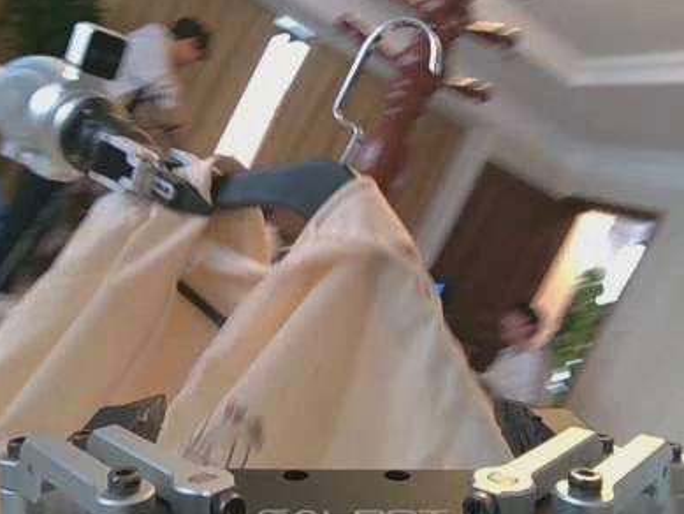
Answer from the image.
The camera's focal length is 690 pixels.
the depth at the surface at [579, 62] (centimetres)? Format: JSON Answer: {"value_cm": 432.4}
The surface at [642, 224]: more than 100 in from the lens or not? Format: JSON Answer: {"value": true}
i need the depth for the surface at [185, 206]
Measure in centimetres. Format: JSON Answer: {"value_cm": 47.6}
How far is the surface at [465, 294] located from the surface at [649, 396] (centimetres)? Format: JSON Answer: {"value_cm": 143.4}
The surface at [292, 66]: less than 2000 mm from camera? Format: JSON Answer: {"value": false}
